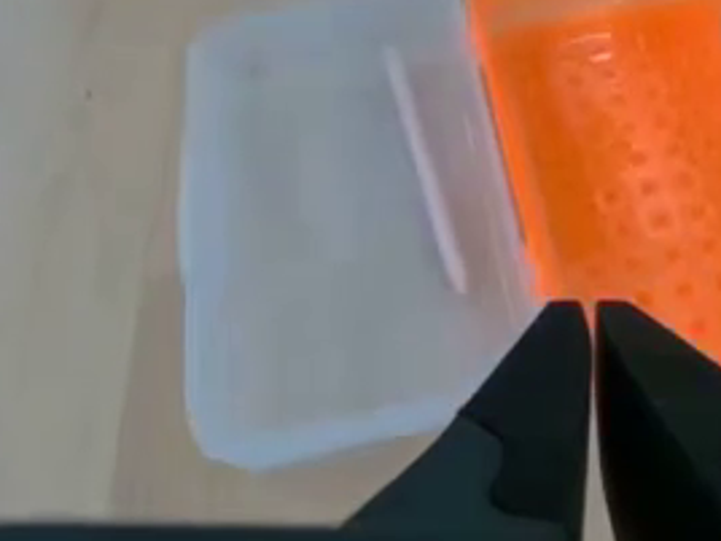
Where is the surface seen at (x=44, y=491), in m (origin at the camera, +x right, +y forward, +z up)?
(-0.121, 0.373, -0.085)

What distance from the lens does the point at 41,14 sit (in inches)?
20.28

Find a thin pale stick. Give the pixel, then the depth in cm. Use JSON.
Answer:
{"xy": [426, 168], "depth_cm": 40.0}

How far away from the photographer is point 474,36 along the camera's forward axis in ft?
1.422

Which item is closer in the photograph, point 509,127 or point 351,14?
point 509,127

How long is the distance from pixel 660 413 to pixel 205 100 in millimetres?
409

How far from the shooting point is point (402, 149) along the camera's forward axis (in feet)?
1.356

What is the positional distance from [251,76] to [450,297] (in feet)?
0.558

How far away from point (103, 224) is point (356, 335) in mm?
141

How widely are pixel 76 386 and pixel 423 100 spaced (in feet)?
0.654

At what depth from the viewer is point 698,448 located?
0.066 meters

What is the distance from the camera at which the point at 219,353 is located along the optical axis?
0.384 m

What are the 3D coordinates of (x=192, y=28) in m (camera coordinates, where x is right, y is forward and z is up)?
(-0.090, 0.486, 0.133)

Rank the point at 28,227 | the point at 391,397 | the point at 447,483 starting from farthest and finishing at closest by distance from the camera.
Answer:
the point at 28,227 → the point at 391,397 → the point at 447,483

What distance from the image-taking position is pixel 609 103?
1.302ft

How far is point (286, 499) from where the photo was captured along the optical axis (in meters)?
0.348

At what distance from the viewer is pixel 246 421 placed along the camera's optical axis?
367mm

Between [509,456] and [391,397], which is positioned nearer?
[509,456]
